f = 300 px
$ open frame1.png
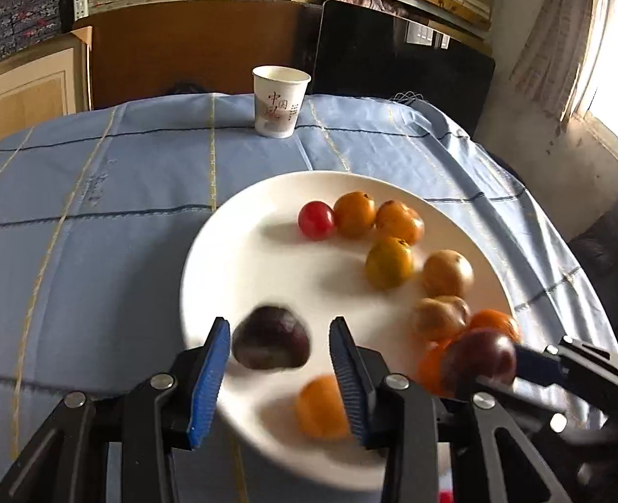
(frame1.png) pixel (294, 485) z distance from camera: 134 mm
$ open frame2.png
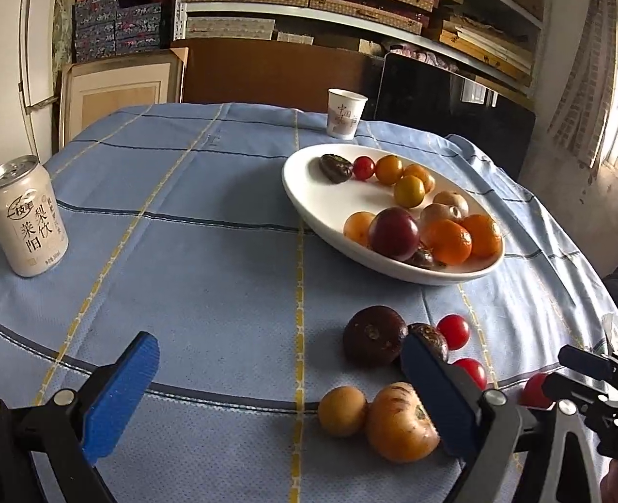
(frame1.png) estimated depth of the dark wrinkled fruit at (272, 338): 123 mm
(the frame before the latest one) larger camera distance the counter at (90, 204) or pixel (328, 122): Pixel (328, 122)
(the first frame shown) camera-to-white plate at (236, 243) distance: 214 mm
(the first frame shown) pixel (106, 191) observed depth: 250 mm
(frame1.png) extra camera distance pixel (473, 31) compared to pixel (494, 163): 602 mm
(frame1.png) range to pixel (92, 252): 202 mm
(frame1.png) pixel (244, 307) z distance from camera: 196 mm
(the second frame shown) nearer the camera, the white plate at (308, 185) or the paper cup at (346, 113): The white plate
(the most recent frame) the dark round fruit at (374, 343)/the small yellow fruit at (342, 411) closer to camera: The small yellow fruit
